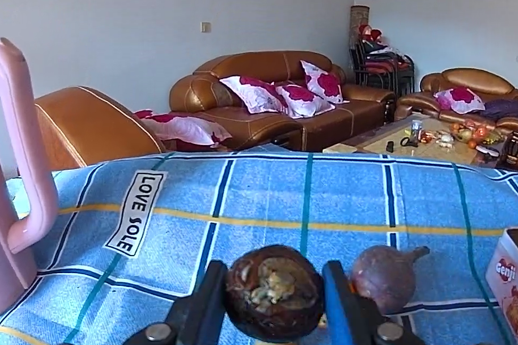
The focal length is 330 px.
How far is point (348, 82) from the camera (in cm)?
382.5
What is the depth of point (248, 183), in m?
0.305
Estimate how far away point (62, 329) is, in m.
0.182
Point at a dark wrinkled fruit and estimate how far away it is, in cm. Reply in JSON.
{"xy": [273, 288], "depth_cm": 10.2}
